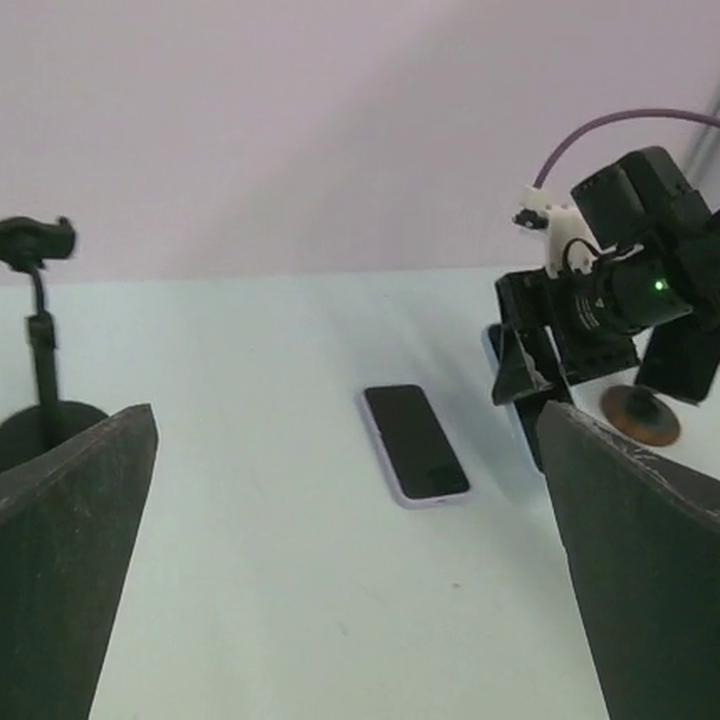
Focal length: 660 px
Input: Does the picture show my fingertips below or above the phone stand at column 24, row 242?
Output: The fingertips appear below the phone stand at column 24, row 242 in the picture.
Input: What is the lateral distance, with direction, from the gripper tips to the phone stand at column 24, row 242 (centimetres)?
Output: From here, 22.8 cm left.
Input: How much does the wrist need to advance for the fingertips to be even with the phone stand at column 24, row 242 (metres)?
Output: Around 0.250 m forward.
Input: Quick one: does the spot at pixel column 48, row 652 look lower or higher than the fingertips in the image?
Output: The spot at pixel column 48, row 652 is lower in the image.
